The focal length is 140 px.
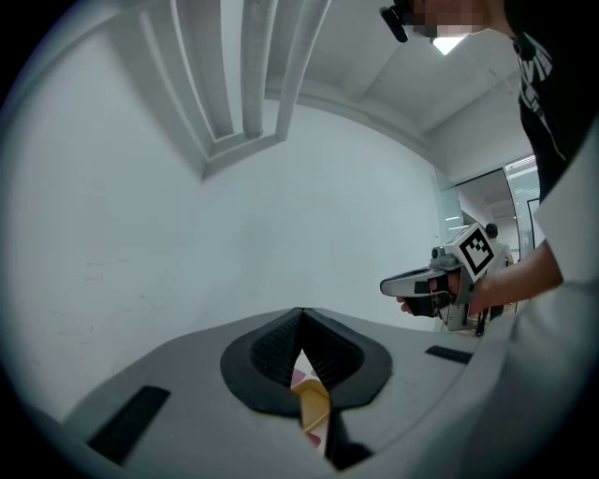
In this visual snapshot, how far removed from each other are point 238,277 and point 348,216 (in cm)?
86.1

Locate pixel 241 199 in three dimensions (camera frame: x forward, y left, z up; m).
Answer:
(0.852, 0.385, 0.252)

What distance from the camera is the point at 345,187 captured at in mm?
1040

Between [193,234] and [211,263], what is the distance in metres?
0.22

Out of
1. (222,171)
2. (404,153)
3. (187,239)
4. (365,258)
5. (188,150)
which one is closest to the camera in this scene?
(188,150)

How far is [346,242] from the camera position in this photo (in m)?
0.98

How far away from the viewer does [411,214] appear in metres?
1.20

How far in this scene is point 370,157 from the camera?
1.16 m

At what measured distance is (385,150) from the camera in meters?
1.24

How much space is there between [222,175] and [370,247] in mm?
1193

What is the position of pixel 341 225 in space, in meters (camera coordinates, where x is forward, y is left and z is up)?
(0.988, -0.289, 0.093)

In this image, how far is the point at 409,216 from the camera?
1187 millimetres

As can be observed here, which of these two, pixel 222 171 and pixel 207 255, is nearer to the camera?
pixel 207 255

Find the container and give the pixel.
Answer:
(314, 401)

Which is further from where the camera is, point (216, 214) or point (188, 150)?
point (216, 214)

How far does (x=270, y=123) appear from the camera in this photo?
3.174ft

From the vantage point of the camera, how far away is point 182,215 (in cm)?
62.8

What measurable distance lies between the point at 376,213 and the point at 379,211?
1.59 inches
